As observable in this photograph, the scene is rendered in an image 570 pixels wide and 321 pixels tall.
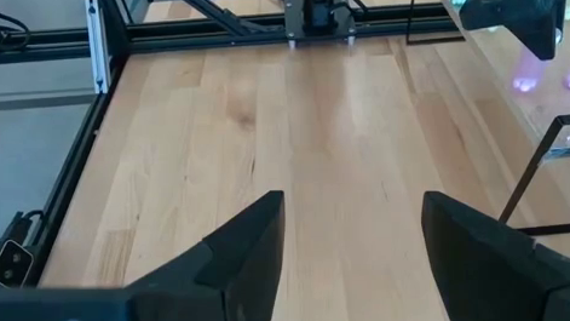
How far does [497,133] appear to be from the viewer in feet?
1.73

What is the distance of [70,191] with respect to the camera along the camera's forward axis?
529mm

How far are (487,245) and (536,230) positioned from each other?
441mm

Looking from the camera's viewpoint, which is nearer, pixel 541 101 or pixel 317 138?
pixel 541 101

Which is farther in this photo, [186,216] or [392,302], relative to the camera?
[186,216]

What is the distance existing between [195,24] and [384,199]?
496mm

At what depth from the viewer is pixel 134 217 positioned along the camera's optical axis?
1.610 feet

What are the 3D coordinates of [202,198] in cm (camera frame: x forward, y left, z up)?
(50.0, 10.2, -4.7)

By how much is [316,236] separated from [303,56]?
0.36m

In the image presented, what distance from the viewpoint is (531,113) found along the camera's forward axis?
1.144ft

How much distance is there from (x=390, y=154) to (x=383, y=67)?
7.76 inches

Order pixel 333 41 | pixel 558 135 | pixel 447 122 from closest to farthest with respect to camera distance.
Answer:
pixel 558 135 < pixel 447 122 < pixel 333 41

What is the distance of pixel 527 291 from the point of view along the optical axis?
60mm

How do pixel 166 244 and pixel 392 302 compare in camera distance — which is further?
pixel 166 244

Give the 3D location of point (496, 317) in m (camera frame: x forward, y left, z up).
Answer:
(0.069, -0.039, -0.029)

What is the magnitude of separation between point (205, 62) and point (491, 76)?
473mm

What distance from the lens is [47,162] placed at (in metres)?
1.76

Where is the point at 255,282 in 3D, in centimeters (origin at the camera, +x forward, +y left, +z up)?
(7.8, 0.6, -2.4)

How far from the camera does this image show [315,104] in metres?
0.60

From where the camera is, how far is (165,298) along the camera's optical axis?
0.142ft

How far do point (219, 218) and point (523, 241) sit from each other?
0.43 metres

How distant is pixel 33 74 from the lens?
2216 mm

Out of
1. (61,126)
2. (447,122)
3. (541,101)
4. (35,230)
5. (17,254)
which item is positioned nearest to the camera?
(541,101)
